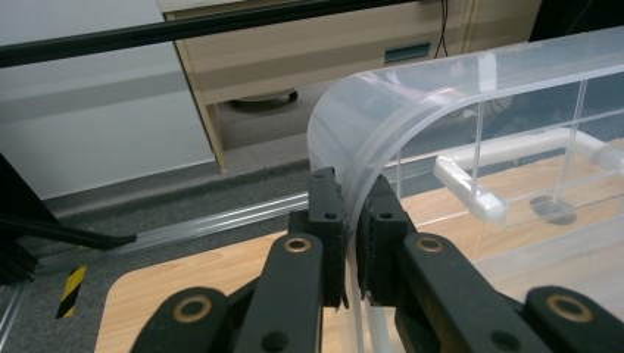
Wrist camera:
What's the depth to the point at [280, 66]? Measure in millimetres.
1272 mm
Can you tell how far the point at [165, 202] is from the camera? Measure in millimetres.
1349 mm
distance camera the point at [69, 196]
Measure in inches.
51.3 in
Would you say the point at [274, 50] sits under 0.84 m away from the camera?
nope
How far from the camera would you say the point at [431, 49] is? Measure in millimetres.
1426 mm
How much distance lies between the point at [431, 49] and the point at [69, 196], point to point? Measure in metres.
1.672 m
